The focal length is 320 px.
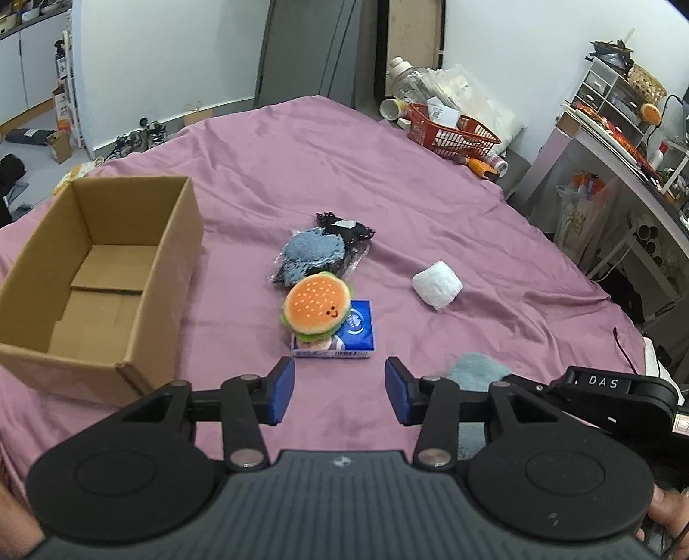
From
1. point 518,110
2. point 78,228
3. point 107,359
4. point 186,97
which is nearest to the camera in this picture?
point 107,359

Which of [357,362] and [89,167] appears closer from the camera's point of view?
[357,362]

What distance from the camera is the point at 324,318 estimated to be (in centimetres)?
24.5

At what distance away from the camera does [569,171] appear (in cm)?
73.0

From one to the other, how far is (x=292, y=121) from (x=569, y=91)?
80.5 cm

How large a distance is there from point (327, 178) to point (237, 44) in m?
1.29

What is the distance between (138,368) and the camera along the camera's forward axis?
0.16m

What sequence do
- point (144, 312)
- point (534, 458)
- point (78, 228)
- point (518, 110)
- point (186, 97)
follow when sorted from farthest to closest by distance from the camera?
point (186, 97) → point (518, 110) → point (78, 228) → point (144, 312) → point (534, 458)

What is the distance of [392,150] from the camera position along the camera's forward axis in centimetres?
53.5

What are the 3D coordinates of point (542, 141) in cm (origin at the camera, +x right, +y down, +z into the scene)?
(62.4, -45.3, 77.2)

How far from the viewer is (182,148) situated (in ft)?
1.41

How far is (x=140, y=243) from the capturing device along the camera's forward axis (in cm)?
30.5

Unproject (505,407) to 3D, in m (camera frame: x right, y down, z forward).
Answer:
(0.046, 0.033, 0.076)

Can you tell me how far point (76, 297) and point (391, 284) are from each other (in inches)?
13.52

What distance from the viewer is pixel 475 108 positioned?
74.9 centimetres

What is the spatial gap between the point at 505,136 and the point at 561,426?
0.93m

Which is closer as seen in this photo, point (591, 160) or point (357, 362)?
point (357, 362)

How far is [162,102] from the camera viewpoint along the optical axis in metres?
1.09

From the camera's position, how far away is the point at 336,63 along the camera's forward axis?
1.09m

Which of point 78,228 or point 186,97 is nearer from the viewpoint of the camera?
point 78,228

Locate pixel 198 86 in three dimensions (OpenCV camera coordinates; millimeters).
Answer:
(-662, -935, 1169)

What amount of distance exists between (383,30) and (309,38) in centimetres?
70.0

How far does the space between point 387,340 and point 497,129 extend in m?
0.76
